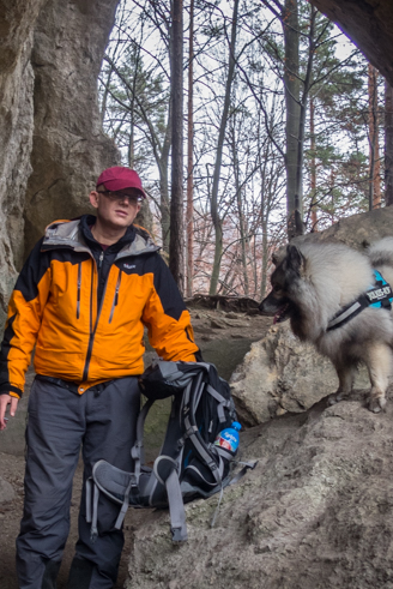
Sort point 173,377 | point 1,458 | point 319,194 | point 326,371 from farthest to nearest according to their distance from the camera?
point 319,194, point 1,458, point 326,371, point 173,377

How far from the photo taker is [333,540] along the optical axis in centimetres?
231

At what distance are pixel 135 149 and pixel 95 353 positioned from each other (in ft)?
54.7

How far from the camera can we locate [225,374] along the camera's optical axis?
23.2 ft

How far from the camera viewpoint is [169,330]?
3587 mm

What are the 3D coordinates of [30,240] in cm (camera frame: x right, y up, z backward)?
(-298, 96, -1177)

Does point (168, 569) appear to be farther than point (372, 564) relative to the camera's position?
Yes

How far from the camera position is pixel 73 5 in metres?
11.9

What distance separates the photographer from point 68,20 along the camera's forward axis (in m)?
11.9

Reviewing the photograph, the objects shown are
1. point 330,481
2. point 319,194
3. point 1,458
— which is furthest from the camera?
point 319,194

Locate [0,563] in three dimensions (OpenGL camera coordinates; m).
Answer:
(-1.32, -1.81, -4.33)

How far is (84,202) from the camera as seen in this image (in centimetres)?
1150

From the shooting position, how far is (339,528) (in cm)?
234

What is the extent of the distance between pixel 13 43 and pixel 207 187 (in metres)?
8.97

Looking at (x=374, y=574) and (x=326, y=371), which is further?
(x=326, y=371)

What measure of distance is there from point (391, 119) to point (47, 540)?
912 cm

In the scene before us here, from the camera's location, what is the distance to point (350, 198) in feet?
58.8

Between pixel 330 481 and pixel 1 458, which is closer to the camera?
pixel 330 481

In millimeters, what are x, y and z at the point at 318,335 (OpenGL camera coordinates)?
(692, -234, -3727)

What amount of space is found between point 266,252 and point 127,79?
5.61 m

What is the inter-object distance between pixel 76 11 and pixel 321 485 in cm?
1136

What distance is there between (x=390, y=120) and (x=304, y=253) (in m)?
7.62

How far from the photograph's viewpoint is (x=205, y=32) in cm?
1376
